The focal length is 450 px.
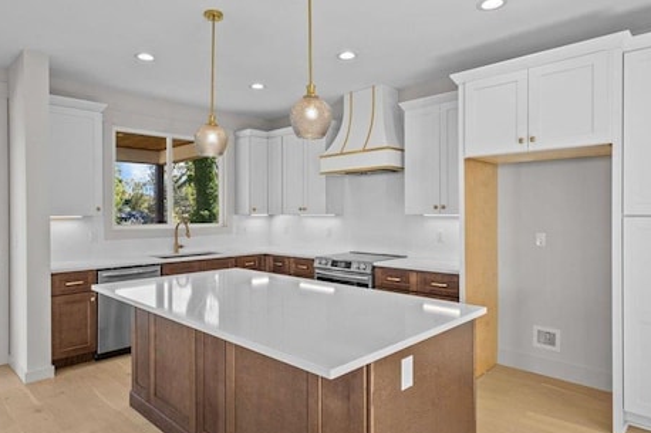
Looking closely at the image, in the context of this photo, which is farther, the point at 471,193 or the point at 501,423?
the point at 471,193

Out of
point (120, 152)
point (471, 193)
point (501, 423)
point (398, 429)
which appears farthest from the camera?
point (120, 152)

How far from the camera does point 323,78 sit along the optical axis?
4269 mm

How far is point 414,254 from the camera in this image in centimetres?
464

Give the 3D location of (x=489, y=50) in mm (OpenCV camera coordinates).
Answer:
(1284, -1311, 3572)

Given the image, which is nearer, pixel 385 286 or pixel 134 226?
pixel 385 286

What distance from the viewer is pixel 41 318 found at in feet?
11.8

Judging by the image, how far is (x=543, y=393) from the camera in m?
3.45

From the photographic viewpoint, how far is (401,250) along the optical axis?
4756 millimetres

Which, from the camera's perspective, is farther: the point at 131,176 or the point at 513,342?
the point at 131,176

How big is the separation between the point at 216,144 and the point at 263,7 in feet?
3.03

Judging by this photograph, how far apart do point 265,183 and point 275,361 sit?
156 inches

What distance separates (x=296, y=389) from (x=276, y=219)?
433 centimetres

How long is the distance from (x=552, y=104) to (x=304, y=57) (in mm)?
1885

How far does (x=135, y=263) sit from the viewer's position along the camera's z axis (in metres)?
4.19

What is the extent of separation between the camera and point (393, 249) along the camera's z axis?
4.83 metres

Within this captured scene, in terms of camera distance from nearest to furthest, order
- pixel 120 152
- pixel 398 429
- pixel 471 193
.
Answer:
pixel 398 429
pixel 471 193
pixel 120 152

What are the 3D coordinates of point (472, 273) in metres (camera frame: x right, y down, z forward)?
(1.18, 0.46, 3.66)

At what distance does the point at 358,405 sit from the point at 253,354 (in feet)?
2.00

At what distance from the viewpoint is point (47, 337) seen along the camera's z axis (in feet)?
11.9

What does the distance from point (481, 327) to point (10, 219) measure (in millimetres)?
4212

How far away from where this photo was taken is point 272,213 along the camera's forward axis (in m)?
5.66

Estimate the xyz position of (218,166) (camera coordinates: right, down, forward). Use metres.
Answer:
(-1.41, -0.65, 5.72)
